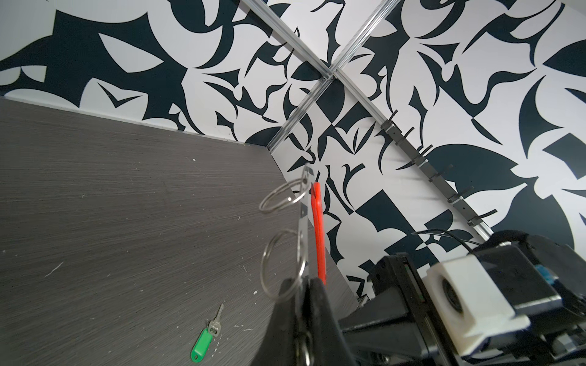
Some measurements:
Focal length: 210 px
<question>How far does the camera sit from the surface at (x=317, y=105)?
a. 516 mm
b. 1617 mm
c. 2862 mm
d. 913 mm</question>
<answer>d</answer>
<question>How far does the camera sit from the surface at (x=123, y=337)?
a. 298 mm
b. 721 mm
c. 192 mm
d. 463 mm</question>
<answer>a</answer>
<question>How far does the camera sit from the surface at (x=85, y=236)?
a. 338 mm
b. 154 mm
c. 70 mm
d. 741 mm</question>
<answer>a</answer>
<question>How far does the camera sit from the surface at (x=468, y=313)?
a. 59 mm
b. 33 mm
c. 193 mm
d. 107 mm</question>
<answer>d</answer>
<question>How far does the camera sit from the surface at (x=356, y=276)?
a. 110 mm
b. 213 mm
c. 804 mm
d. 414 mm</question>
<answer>c</answer>
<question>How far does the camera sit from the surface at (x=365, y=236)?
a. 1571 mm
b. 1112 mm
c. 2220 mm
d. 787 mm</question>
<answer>d</answer>
